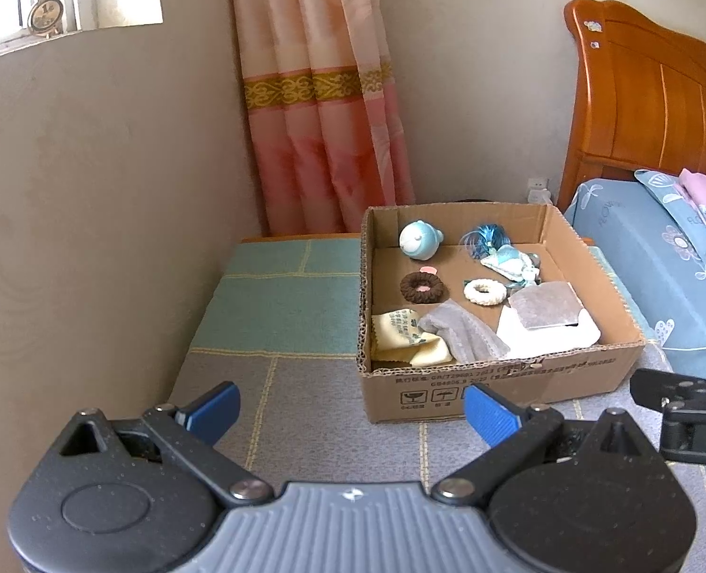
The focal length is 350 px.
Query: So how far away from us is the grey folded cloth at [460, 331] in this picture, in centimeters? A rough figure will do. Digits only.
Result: 30
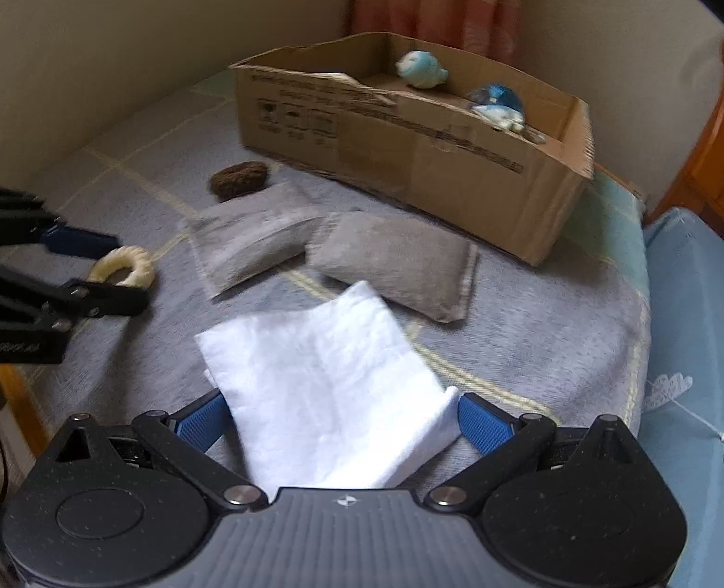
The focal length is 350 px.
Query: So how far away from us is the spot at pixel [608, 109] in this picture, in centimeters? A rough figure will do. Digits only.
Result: 74
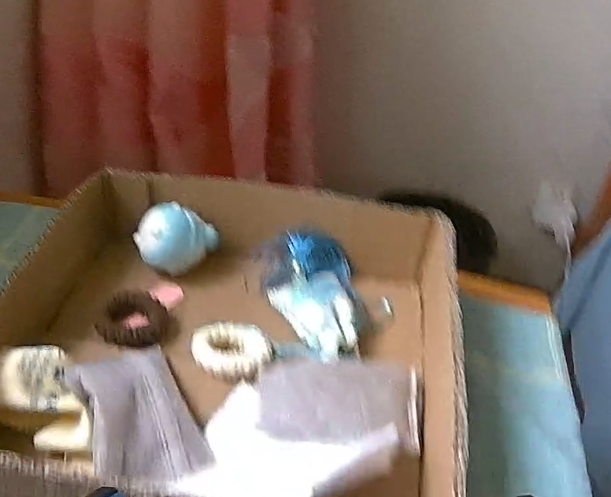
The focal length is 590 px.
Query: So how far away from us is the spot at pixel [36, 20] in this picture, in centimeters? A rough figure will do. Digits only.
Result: 66
